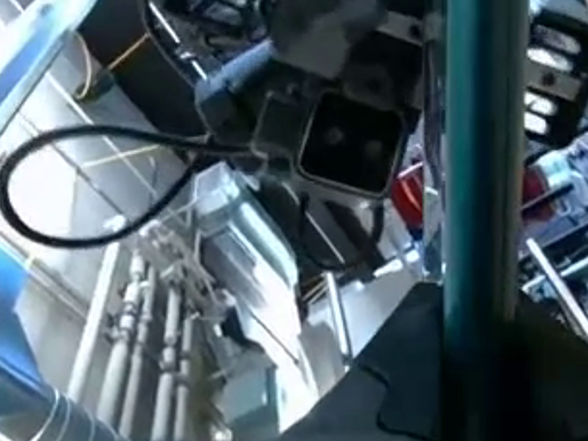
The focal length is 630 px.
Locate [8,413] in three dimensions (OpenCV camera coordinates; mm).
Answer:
(-966, 666, 2381)

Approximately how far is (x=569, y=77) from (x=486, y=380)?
0.692 feet

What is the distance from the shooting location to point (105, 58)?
4407mm

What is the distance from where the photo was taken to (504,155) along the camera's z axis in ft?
0.233

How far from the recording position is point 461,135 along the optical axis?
0.235 feet

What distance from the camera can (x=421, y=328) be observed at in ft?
0.272

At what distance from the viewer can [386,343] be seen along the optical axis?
0.079m

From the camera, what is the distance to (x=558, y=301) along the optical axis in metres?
4.260

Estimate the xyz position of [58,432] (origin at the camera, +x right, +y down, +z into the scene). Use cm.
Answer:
(-85.6, 79.1, 253.5)

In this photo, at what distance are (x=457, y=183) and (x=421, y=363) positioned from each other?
22 mm

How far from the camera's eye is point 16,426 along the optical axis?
93.80 inches

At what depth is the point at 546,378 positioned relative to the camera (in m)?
0.067

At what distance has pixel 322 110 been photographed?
0.876ft

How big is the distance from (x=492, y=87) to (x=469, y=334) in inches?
1.20

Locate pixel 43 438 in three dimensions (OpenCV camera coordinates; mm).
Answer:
(-886, 787, 2468)
